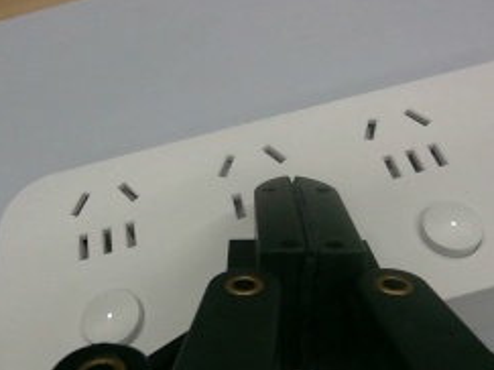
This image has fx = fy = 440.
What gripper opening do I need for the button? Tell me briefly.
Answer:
Probably around 1.5 centimetres.
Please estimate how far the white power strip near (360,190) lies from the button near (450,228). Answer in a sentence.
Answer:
I'd say 2.4 centimetres.
